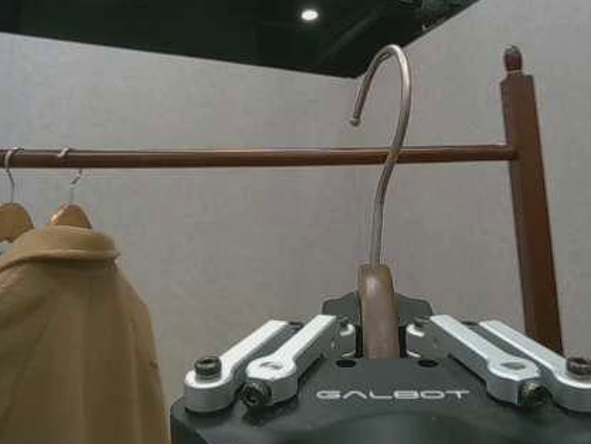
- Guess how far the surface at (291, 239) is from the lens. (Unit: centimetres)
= 256.1
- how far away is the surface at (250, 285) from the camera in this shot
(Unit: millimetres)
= 2475
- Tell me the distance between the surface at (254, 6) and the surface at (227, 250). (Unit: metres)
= 4.205
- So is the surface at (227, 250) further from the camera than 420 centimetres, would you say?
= No
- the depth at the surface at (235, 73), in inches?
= 97.1
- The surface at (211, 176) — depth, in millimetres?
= 2445
